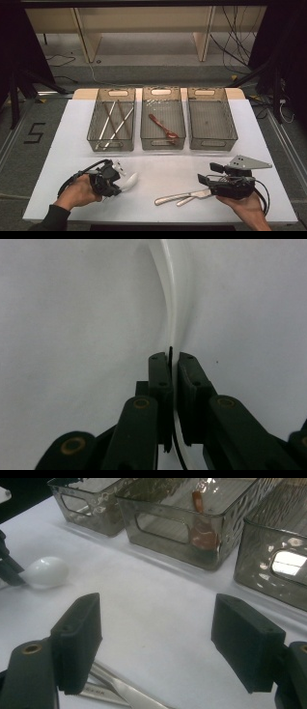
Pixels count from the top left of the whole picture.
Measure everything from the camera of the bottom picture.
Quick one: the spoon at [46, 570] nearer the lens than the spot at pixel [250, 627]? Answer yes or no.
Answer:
no
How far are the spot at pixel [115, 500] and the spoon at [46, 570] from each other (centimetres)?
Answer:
15.1 centimetres
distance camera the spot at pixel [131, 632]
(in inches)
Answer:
8.8 inches
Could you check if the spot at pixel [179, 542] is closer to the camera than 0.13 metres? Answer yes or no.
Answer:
no
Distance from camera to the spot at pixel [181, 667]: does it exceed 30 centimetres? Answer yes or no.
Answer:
no
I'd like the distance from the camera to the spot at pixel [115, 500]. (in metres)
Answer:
0.321 metres
